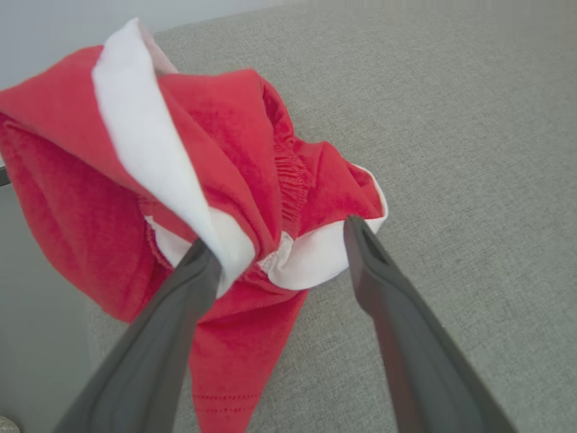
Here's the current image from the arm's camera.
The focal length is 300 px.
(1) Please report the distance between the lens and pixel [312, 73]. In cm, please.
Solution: 24.2cm.
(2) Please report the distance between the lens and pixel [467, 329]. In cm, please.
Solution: 15.8cm.
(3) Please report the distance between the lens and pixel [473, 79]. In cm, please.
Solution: 25.3cm.
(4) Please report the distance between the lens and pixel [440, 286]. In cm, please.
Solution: 16.9cm.
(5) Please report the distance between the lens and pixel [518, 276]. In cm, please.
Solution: 17.6cm.
